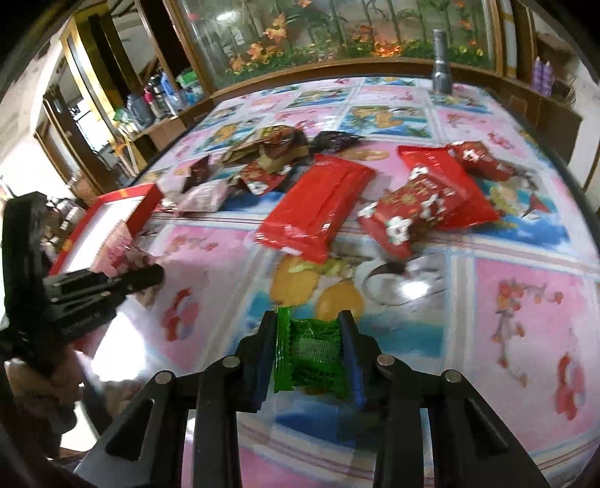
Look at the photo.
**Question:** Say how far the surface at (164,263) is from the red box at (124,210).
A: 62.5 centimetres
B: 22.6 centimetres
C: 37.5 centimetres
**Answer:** B

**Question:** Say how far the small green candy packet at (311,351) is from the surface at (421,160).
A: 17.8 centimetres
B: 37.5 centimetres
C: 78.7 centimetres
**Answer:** A

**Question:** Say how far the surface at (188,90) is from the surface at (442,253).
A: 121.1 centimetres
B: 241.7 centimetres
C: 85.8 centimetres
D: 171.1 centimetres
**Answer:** D

